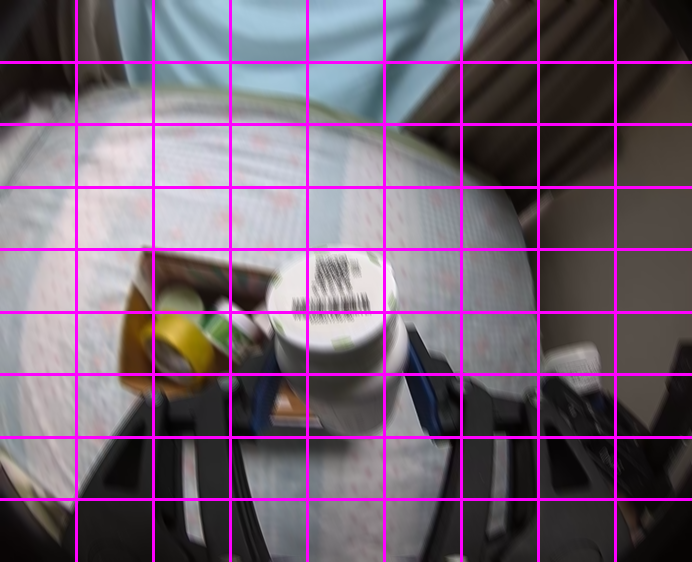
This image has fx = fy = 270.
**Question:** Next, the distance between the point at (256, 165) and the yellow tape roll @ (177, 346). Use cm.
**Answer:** The straight-line distance between the point at (256, 165) and the yellow tape roll @ (177, 346) is 39.7 centimeters.

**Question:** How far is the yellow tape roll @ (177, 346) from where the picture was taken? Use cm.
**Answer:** The distance from the camera to the yellow tape roll @ (177, 346) is 24.6 centimeters.

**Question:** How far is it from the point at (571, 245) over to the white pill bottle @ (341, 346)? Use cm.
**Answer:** The distance from the point at (571, 245) to the white pill bottle @ (341, 346) is 93.0 centimeters.

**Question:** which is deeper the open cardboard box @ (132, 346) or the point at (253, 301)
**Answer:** Given the open cardboard box @ (132, 346) and the point at (253, 301), the farther one from the lens is the point at (253, 301).

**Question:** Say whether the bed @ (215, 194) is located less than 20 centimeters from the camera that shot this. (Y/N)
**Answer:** N.

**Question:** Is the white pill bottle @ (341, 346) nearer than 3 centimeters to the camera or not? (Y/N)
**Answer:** N.

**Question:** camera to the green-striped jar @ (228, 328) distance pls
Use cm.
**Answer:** The range from the camera to the green-striped jar @ (228, 328) is 30.6 centimeters.

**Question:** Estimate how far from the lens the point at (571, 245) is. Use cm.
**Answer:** Looking through the camera, the point at (571, 245) is about 62.7 centimeters away.

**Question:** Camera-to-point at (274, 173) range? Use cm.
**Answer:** Seen from the camera, the point at (274, 173) lies at a depth of 51.0 centimeters.

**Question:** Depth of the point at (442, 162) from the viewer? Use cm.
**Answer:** Looking through the camera, the point at (442, 162) is about 71.1 centimeters away.

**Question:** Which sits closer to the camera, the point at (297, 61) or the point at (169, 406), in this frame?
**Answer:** In the comparison between the point at (297, 61) and the point at (169, 406), the closer to the camera is the point at (169, 406).

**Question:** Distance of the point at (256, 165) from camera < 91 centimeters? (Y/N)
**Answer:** Y.

